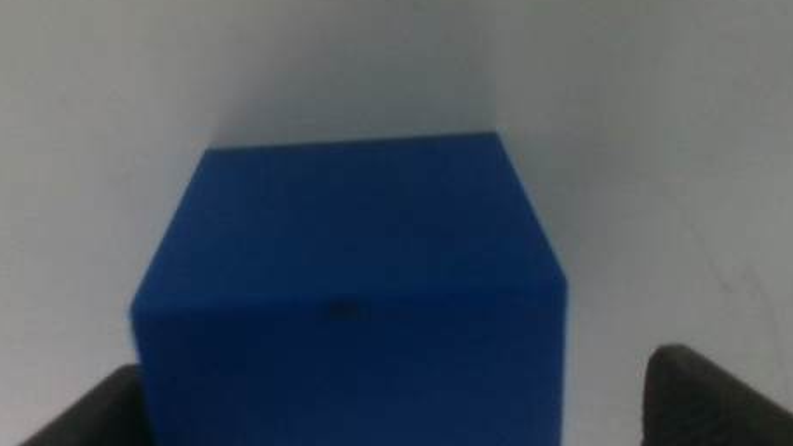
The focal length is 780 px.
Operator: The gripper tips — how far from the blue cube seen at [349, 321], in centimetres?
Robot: 3.2 cm.
